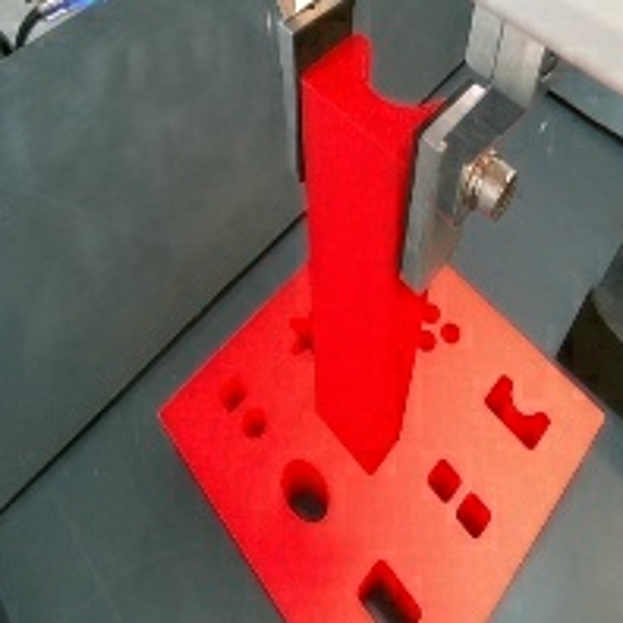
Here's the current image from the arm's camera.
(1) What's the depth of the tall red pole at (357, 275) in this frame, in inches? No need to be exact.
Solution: roughly 6 inches
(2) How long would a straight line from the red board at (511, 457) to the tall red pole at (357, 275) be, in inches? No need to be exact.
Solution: roughly 9 inches
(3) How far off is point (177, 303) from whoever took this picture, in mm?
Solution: roughly 440 millimeters
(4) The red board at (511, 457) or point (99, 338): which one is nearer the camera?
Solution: the red board at (511, 457)
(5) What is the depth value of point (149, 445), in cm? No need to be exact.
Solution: roughly 41 centimeters
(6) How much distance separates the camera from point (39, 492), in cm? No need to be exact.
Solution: roughly 39 centimeters
